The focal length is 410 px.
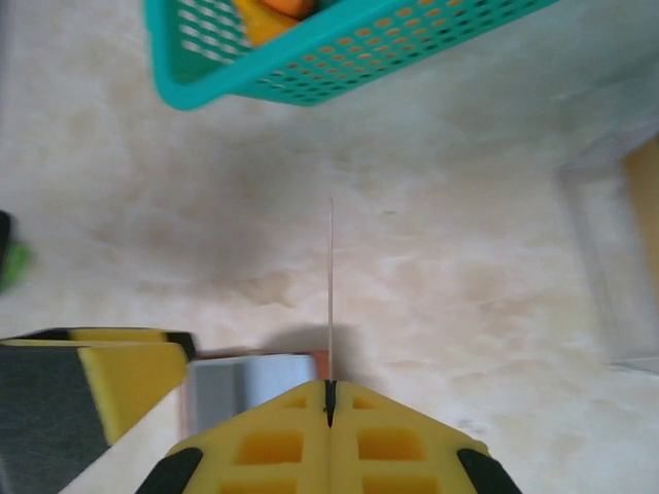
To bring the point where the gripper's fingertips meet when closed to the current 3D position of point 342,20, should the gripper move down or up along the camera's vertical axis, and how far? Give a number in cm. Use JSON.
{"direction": "up", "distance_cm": 13.2}

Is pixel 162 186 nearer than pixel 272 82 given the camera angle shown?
No

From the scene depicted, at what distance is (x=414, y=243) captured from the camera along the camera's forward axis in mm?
253

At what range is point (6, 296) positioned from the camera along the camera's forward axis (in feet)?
1.668

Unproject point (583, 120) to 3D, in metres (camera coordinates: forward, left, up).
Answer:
(0.213, -0.134, 0.069)

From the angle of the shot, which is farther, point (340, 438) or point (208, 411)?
point (208, 411)

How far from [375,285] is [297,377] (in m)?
0.078

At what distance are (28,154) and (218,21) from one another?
0.405 m

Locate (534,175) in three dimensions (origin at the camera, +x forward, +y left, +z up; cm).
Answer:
(22.2, -11.3, 4.2)

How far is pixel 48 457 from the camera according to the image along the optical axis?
0.131 m

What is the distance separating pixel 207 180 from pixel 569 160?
268 millimetres

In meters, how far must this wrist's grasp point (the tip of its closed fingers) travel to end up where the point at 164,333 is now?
0.152

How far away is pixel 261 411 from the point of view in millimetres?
76

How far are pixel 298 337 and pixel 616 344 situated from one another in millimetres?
188

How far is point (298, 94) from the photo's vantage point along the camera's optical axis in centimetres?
25.9

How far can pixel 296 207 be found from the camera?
299 mm

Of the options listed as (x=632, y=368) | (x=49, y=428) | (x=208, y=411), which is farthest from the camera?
(x=208, y=411)

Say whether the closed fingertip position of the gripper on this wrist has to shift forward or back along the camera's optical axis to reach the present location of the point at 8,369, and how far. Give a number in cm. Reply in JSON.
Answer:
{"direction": "forward", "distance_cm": 3.7}

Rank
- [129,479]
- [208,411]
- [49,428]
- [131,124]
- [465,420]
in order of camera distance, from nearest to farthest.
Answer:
[49,428] → [465,420] → [208,411] → [129,479] → [131,124]

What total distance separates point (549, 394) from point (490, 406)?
3.1 cm

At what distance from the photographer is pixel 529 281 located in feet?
0.718

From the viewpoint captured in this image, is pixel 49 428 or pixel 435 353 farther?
pixel 435 353

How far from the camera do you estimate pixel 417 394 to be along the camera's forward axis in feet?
0.800

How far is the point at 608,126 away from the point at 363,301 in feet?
0.546

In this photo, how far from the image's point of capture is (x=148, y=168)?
1.272 ft

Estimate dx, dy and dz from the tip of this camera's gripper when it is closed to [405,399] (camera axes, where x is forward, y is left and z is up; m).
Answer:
(0.154, -0.046, -0.056)

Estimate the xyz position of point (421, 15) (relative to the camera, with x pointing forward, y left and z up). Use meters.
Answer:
(0.193, -0.044, 0.113)
